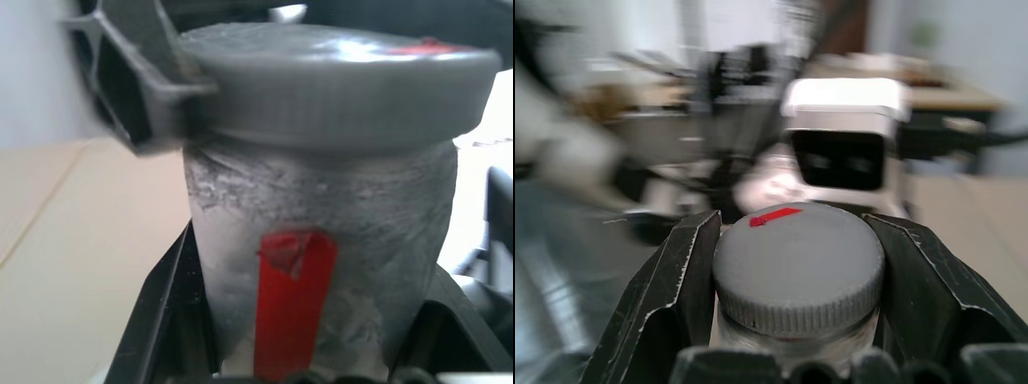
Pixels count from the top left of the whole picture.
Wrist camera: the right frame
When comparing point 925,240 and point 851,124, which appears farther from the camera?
point 851,124

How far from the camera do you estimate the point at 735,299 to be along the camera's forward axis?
0.07m

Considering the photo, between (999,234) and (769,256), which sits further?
(999,234)

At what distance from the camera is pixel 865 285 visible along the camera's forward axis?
73 mm

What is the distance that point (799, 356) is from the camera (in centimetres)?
7.3

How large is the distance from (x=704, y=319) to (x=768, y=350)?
1.7cm

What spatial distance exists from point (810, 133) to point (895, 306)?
0.07m

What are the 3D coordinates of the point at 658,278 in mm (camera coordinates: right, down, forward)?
(-22, 17, 64)

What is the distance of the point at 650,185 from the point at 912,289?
0.28 m

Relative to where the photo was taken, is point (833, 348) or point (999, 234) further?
point (999, 234)

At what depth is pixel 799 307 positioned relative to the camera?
6.9cm

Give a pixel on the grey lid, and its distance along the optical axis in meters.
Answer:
(795, 267), 0.078 meters

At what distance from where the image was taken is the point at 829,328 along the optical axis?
7.1 centimetres

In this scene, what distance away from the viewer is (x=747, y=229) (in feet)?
0.31

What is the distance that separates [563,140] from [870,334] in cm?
28.1

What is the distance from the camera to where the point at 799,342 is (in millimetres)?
72

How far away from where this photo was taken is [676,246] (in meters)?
0.07

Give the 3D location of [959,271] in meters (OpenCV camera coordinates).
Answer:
(0.039, 0.016, 0.064)
